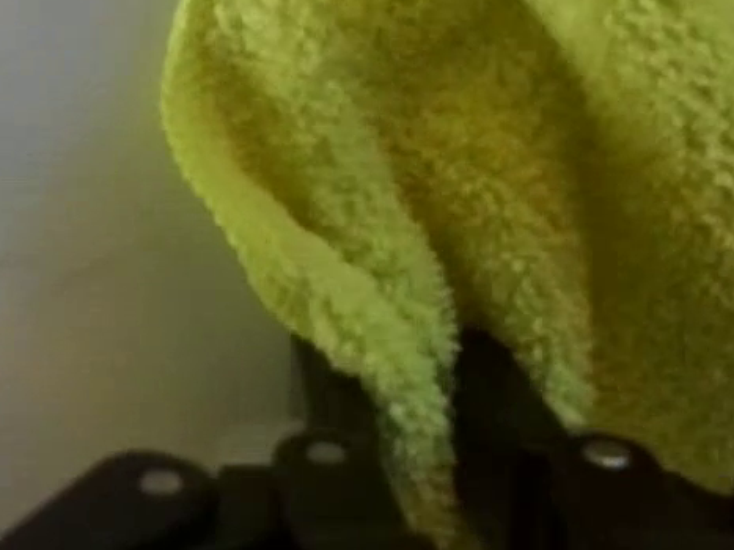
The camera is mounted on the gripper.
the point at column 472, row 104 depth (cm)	16
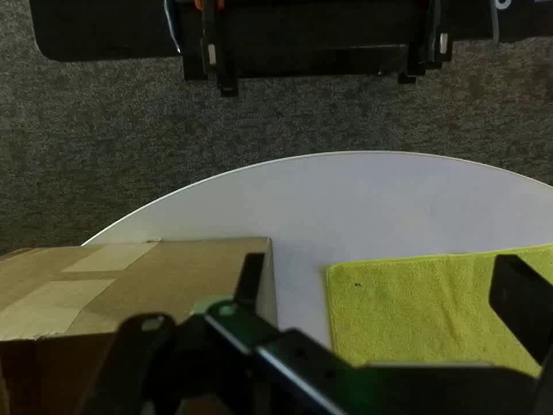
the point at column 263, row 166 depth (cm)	58
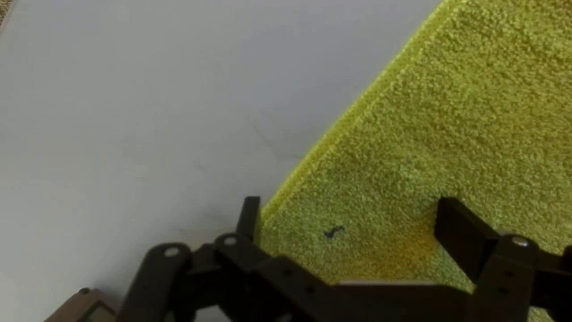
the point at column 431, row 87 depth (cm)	15
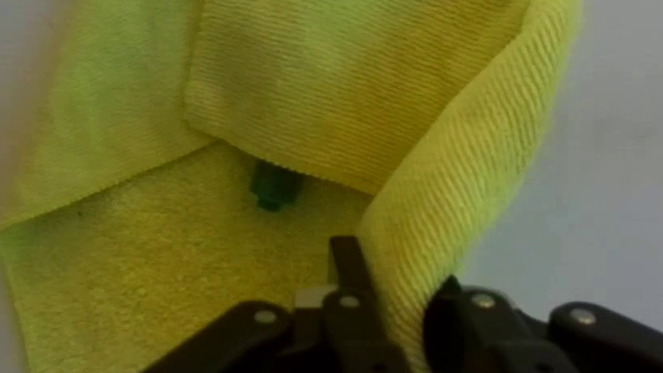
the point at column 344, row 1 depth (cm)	20
